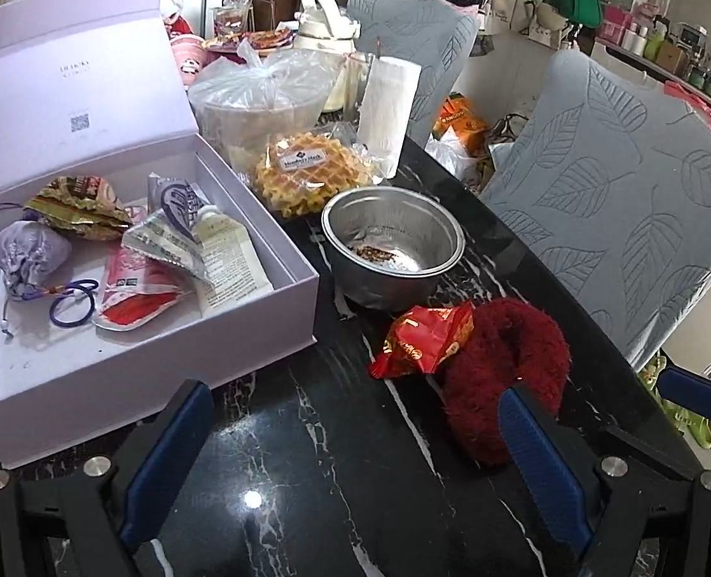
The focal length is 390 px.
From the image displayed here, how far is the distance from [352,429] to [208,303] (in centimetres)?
12.1

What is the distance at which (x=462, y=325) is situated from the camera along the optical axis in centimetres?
21.4

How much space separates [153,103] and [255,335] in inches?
10.26

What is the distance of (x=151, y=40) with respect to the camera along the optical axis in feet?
1.058

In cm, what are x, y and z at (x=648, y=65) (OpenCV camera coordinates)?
(114.5, -85.2, 100.2)

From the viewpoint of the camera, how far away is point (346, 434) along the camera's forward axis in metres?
0.206

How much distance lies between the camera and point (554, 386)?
0.193m

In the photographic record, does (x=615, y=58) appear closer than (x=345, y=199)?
No

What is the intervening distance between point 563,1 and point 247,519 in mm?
2588

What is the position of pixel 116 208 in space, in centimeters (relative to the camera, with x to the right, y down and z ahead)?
(-18.3, -6.0, 25.4)

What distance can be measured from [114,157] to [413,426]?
31.8 centimetres

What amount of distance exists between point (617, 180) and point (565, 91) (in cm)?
17.6

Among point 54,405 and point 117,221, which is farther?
point 117,221

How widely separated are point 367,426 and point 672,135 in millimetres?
583

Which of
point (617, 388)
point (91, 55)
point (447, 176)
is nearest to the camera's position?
point (617, 388)

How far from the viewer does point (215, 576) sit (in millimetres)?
138

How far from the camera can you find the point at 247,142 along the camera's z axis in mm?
328

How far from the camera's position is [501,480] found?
7.69 inches

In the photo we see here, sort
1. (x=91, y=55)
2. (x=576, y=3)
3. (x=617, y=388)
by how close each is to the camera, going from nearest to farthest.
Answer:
(x=617, y=388) < (x=91, y=55) < (x=576, y=3)

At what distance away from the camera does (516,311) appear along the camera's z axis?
23.1 cm

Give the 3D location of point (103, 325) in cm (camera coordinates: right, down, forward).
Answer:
(-16.1, 2.5, 21.2)

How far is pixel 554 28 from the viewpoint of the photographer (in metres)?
1.748

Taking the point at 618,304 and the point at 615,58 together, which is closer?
the point at 618,304
